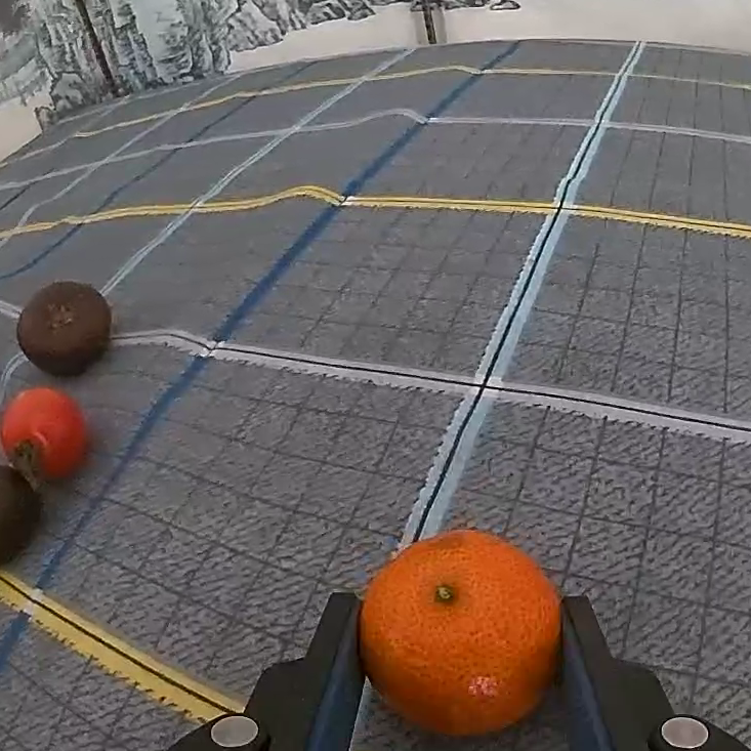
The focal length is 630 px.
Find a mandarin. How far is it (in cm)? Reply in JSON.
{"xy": [459, 631], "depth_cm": 10.3}
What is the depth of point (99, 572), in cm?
15.6
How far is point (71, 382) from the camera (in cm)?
22.0
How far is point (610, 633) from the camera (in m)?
0.13
